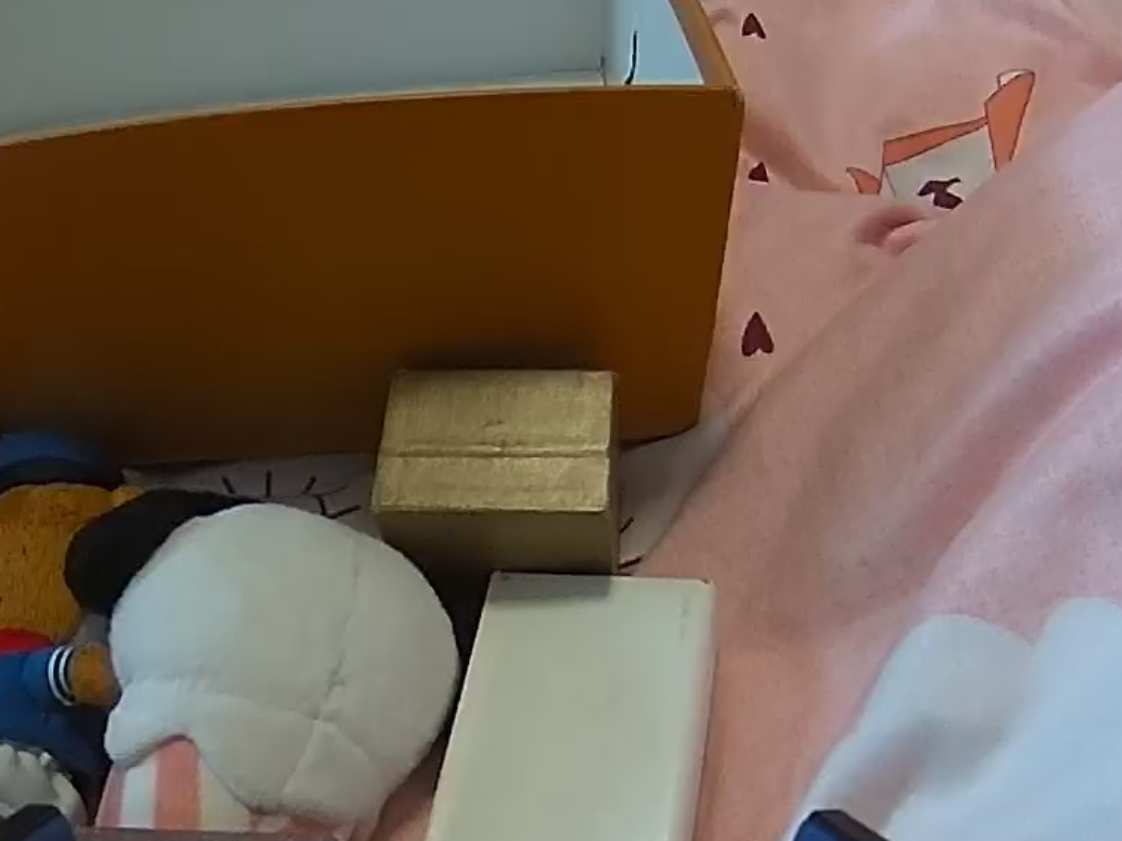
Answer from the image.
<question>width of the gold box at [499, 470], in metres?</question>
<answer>That'd be about 0.060 m.</answer>
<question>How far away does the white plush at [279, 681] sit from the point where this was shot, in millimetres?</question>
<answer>Its depth is about 238 mm.</answer>
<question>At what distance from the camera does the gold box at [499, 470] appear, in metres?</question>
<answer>Approximately 0.274 m.</answer>
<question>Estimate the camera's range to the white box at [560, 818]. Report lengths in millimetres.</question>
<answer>It's roughly 249 mm from the lens.</answer>
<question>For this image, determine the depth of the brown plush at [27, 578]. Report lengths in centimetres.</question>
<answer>I'd estimate 27.5 cm.</answer>
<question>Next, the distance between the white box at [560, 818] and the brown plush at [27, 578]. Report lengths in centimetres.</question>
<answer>Close to 14.8 cm.</answer>
